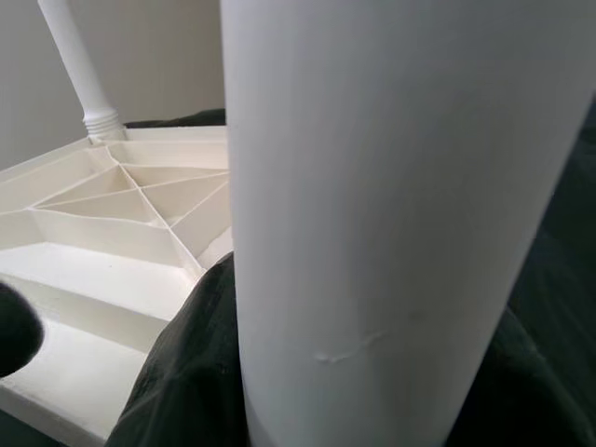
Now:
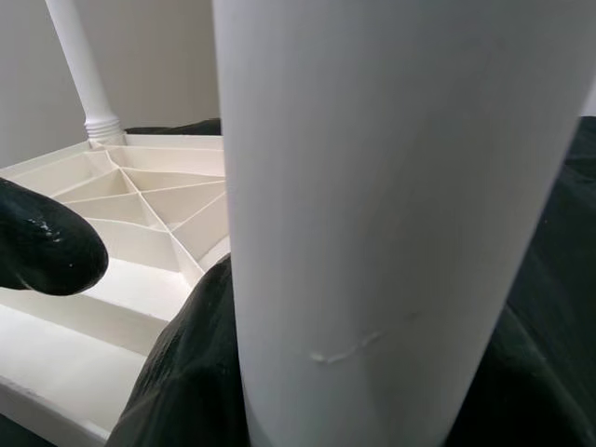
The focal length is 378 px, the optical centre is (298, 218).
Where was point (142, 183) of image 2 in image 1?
[141, 179]
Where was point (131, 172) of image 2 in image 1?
[131, 168]
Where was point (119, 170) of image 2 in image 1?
[119, 166]
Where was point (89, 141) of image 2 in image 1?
[89, 137]
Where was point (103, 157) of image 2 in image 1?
[103, 154]
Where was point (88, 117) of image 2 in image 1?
[87, 113]
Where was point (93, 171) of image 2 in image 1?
[94, 168]
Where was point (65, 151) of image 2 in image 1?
[65, 148]
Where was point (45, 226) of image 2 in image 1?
moved
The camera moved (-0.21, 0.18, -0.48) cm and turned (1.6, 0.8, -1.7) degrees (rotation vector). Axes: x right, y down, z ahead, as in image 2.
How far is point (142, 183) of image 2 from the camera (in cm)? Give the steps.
Same point in image 1: (141, 179)
Lens distortion: small
Corrected for the turn = (141, 179) rotated by (-1.6, -0.8, 1.7) degrees = (136, 185)
Parallax in x = 136 - 142 = -6 px, too small to triangulate
Depth by eye ≈ 37.1 cm
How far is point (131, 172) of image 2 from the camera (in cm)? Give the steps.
Same point in image 1: (131, 168)
Lens distortion: small
Corrected for the turn = (131, 168) rotated by (-1.6, -0.8, 1.7) degrees = (127, 173)
Parallax in x = 127 - 131 = -4 px, too small to triangulate
Depth by eye ≈ 38.1 cm
